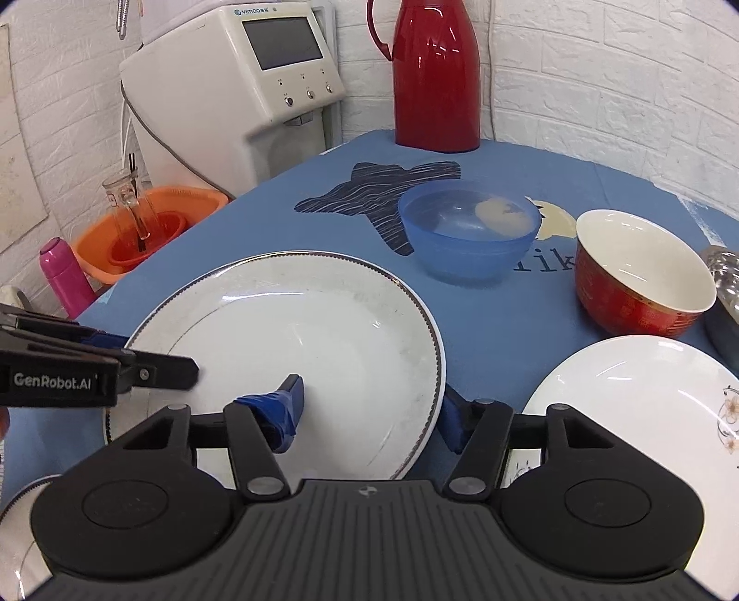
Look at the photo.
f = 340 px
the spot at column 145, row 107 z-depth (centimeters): 53
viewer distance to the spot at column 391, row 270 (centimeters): 25
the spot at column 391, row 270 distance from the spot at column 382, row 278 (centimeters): 8
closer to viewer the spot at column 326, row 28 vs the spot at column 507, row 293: spot at column 507, row 293
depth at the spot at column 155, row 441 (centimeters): 7
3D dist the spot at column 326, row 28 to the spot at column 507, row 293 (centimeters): 61
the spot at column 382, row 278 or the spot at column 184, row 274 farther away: spot at column 184, row 274
